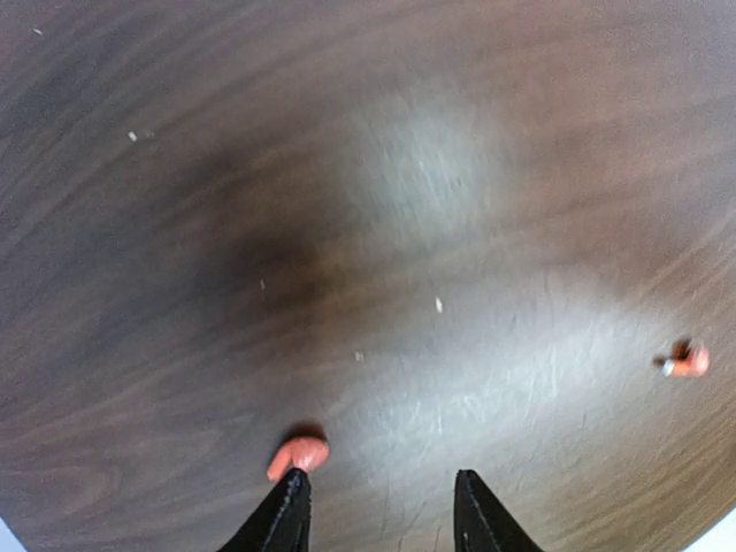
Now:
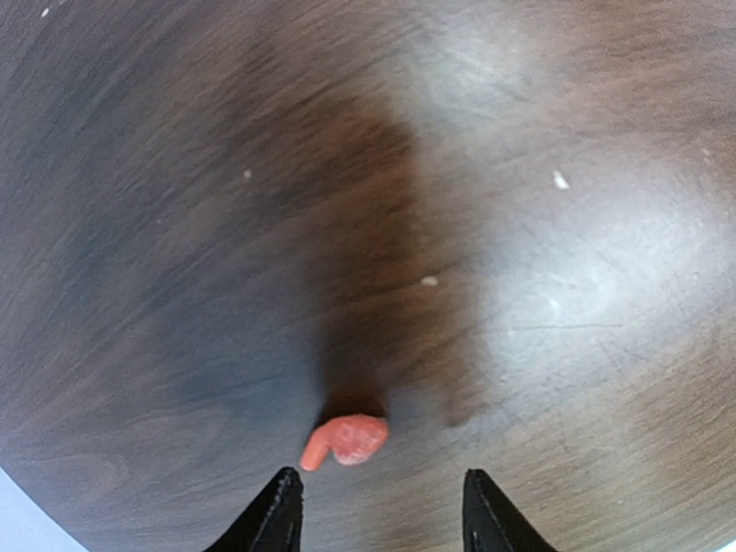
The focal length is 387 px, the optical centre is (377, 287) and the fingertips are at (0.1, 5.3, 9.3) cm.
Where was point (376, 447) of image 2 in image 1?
[322, 462]
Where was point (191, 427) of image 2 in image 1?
[189, 444]
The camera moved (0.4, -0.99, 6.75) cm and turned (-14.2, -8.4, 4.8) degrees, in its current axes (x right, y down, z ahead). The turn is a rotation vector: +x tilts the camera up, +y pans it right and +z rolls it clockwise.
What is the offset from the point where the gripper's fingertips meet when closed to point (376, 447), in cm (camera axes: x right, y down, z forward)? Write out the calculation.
In image 1: (322, 462)
Lens distortion: too large to triangulate
Estimated depth ≈ 10.3 cm
Right of the camera ≈ 0.0 cm
Down from the camera ≈ 4.5 cm
From the fingertips = (right, down, depth) - fingertips = (0.0, 4.5, 10.3) - (0.1, 5.3, 9.3) = (-0.1, -0.8, 1.0) cm
Is that point where the fingertips would close? maybe
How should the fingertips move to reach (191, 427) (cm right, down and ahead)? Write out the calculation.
In image 1: (189, 444)
Lens distortion: too large to triangulate
Estimated depth ≈ 11.8 cm
Right of the camera ≈ -6.5 cm
Down from the camera ≈ 4.8 cm
From the fingertips = (right, down, depth) - fingertips = (-6.5, 4.8, 11.8) - (0.1, 5.3, 9.3) = (-6.6, -0.5, 2.5) cm
Is that point where the fingertips would close? no
